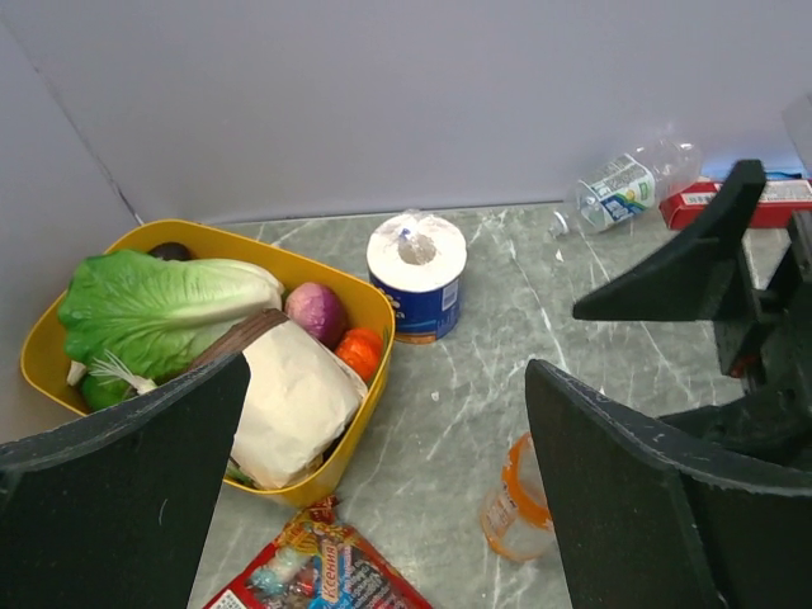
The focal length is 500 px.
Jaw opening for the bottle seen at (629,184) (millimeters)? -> Approximately 72 millimeters.
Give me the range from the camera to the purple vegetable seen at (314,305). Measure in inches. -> Approximately 18 inches.
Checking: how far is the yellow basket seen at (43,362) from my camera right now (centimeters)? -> 45 centimeters.
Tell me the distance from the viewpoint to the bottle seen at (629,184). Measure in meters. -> About 0.60 meters from the camera.
